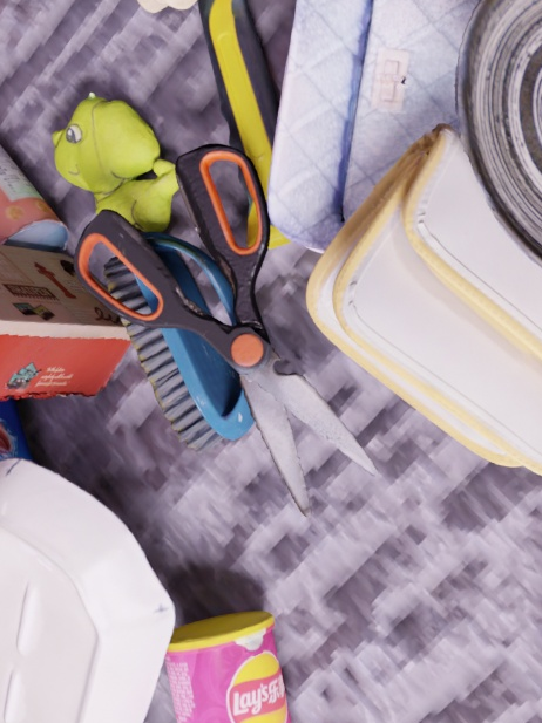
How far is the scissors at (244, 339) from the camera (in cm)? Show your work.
Opposite edges: (187, 151), (375, 471)
Physical size across the view ≈ 21.8 cm
Apparent size = √((375 − 187)² + (471 − 151)²) = 371 px
Focal length ≈ 1080 px
Depth = focal length × physical size / apparent size = 1080 × 21.8 / 371 = 63.5 cm
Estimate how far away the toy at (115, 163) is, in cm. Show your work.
Opposite edges: (70, 116), (170, 217)
Physical size across the view ≈ 9.4 cm
Apparent size = √((170 − 70)² + (217 − 116)²) = 142 px
Depth = focal length × physical size / apparent size = 1080 × 9.4 / 142 = 71.5 cm
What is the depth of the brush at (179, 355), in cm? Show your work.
Opposite edges: (165, 234), (202, 449)
Physical size across the view ≈ 13.5 cm
Apparent size = √((202 − 165)² + (449 − 234)²) = 218 px
Depth = focal length × physical size / apparent size = 1080 × 13.5 / 218 = 66.9 cm
